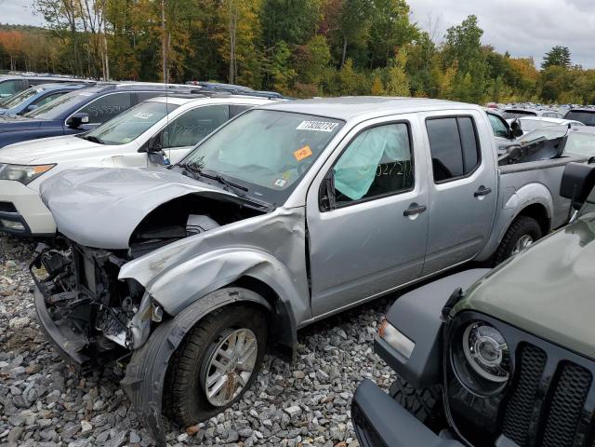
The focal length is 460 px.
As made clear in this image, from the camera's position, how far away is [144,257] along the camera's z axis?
2406mm

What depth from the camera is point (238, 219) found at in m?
3.03

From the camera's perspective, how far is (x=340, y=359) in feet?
11.5

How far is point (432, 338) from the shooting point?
76.4 inches

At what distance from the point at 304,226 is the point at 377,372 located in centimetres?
128

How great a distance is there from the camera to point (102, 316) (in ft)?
9.15

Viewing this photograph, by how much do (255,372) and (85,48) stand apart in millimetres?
27800

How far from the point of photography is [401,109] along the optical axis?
3646mm

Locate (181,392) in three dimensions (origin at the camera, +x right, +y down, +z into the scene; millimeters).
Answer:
(-644, 939, 2547)

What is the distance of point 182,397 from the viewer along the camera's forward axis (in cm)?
256

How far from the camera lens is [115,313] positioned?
269 cm

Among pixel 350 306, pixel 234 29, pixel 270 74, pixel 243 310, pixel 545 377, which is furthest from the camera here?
pixel 270 74

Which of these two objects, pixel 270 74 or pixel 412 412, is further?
pixel 270 74

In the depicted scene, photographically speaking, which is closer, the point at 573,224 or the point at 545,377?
the point at 545,377

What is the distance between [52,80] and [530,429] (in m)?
16.3

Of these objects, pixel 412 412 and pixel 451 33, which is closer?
pixel 412 412

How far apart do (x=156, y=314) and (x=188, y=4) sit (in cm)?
2766

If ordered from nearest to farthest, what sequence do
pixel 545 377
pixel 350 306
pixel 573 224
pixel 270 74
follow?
1. pixel 545 377
2. pixel 573 224
3. pixel 350 306
4. pixel 270 74

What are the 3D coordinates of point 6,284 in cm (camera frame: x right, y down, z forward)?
(-287, 60, 450)

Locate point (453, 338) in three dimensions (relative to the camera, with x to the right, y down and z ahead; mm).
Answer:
(610, 450, 1794)

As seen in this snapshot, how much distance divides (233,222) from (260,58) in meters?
41.9

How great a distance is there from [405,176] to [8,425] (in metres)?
3.11

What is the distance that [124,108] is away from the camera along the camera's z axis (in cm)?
787
